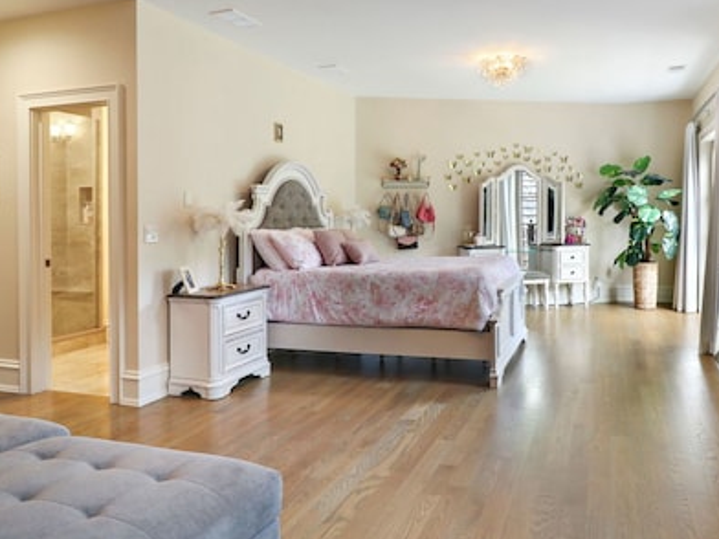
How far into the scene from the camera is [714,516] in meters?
2.15

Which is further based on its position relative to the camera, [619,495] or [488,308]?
[488,308]

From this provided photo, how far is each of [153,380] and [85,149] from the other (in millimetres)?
3670

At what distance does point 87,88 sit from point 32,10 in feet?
2.30

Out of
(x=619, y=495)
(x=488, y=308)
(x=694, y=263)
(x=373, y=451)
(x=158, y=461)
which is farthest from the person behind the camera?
(x=694, y=263)

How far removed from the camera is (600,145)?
7.09 metres

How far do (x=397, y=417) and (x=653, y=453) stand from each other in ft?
4.72

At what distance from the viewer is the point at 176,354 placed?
419 centimetres

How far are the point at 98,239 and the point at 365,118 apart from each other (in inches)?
134

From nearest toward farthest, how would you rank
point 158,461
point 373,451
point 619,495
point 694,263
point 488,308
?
point 158,461 → point 619,495 → point 373,451 → point 488,308 → point 694,263

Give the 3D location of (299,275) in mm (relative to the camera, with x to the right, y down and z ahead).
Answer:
(-448, 39, 4656)

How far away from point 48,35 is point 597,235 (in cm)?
624

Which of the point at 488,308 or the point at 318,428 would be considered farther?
the point at 488,308

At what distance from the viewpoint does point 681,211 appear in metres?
6.74

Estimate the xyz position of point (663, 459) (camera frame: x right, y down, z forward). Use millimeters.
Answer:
(1469, 917, 2670)

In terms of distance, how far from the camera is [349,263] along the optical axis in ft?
17.6

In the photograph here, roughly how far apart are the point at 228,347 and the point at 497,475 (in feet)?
7.27

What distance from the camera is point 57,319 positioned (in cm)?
641

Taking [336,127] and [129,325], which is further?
[336,127]

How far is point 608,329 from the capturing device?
5.72m

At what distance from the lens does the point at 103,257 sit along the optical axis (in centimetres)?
675

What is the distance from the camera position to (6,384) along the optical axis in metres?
4.62

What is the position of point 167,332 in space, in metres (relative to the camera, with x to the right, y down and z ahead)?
(-1.30, 0.42, 4.24)
